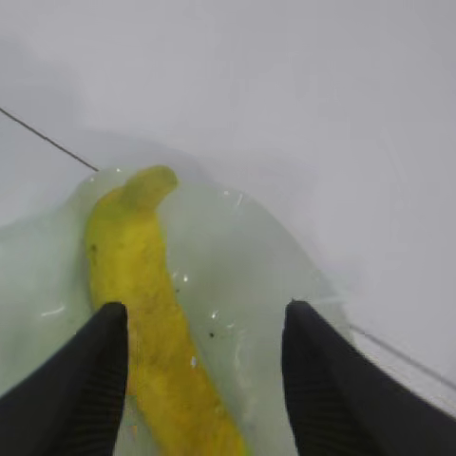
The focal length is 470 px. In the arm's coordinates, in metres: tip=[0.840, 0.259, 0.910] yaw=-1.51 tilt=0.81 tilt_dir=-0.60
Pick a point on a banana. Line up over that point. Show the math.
Banana: pixel (188, 418)
Where the gripper would land: (51, 330)
Offset right in the image ≈ 0.064 m
Offset up in the image ≈ -0.041 m
Image right, in the arm's axes = (cos(yaw), sin(yaw)) = (cos(-1.51), sin(-1.51)) = (0.061, -0.998)
Image up, in the arm's axes = (-sin(yaw), cos(yaw)) = (0.998, 0.061)
Move = offset right × image right + offset up × image up = 0.064 × (0.061, -0.998) + (-0.041) × (0.998, 0.061) = (-0.037, -0.066) m
Target = tip + move = (0.840, 0.259) + (-0.037, -0.066) = (0.803, 0.193) m
Distance to move = √((-0.037)² + (-0.066)²) = 0.076 m
Already lined up (within 0.02 m)? 0.076 ≥ 0.02, so no
